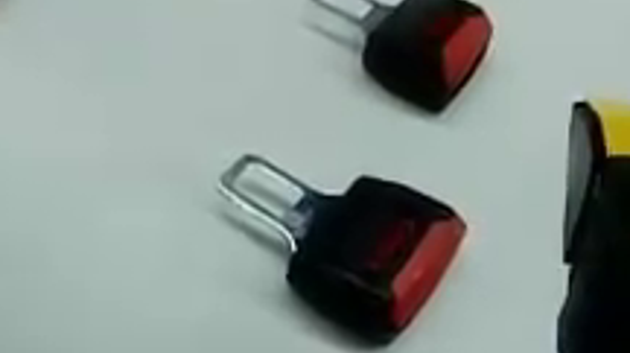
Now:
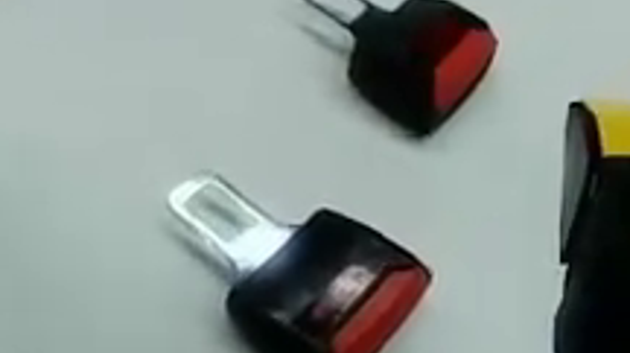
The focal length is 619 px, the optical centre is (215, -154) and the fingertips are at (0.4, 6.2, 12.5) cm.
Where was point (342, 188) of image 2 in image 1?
[371, 158]
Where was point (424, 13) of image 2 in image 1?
[426, 4]
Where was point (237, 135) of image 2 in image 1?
[263, 124]
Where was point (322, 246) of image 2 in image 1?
[367, 207]
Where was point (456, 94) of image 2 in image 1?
[462, 73]
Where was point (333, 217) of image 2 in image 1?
[374, 182]
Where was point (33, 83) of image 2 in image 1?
[66, 90]
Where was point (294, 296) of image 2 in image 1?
[350, 252]
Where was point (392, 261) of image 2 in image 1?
[433, 214]
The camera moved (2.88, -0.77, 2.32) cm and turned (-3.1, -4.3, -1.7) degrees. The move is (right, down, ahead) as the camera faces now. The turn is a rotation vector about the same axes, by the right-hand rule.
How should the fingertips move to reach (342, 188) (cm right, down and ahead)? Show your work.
In image 1: (371, 158)
Lens distortion: large, but it mostly cancels out here
Without the rotation = (371, 158) rotated by (3.1, 4.3, 1.7) degrees = (408, 128)
Disparity in x = 408 − 342 = 66 px
Pixels from centre = 408 − 215 = 193 px
Depth = (focal length × move right − pixels from centre × move ahead) ÷ disparity = (619 × 2.88 − 193 × 2.32) ÷ 66 = (1782.72 − 447.76) ÷ 66 = 1334.96 ÷ 66 = 20.2 cm
Right of the camera ≈ 4.8 cm
Down from the camera ≈ 12.8 cm
From the fingertips = (right, down, depth) − fingertips = (4.8, 12.8, 20.2) − (0.4, 6.2, 12.5) = (4.4, 6.6, 7.7) cm
Would the fingertips close on that exact spot? no
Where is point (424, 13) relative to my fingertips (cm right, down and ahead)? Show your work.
In image 1: (426, 4)
Lens distortion: large, but it mostly cancels out here
Without the rotation = (426, 4) rotated by (3.1, 4.3, 1.7) degrees = (472, -20)
Disparity in x = 472 − 424 = 48 px
Pixels from centre = 472 − 215 = 257 px
Depth = (focal length × move right − pixels from centre × move ahead) ÷ disparity = (619 × 2.88 − 257 × 2.32) ÷ 48 = (1782.72 − 596.24) ÷ 48 = 1186.48 ÷ 48 = 24.7 cm
Right of the camera ≈ 8.9 cm
Down from the camera ≈ 7.1 cm
From the fingertips = (right, down, depth) − fingertips = (8.9, 7.1, 24.7) − (0.4, 6.2, 12.5) = (8.5, 0.9, 12.2) cm
Would the fingertips close on that exact spot? no
